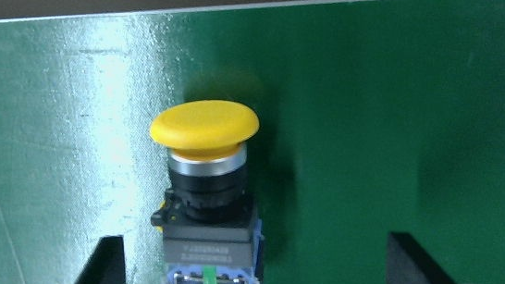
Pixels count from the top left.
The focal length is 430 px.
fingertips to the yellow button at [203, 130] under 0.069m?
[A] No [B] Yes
B
